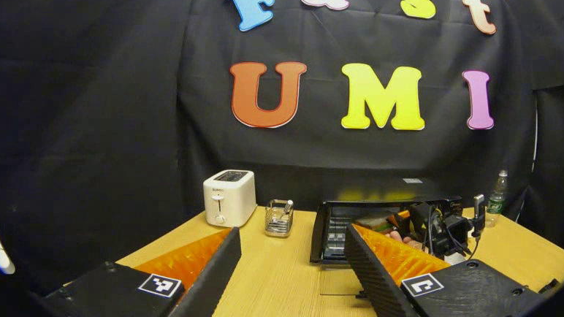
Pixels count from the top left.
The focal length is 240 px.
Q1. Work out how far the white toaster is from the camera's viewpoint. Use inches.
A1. approximately 24.2 inches

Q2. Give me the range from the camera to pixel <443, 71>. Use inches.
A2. approximately 29.4 inches

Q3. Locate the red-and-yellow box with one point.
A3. no red-and-yellow box visible

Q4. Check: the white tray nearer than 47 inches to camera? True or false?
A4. not in the image

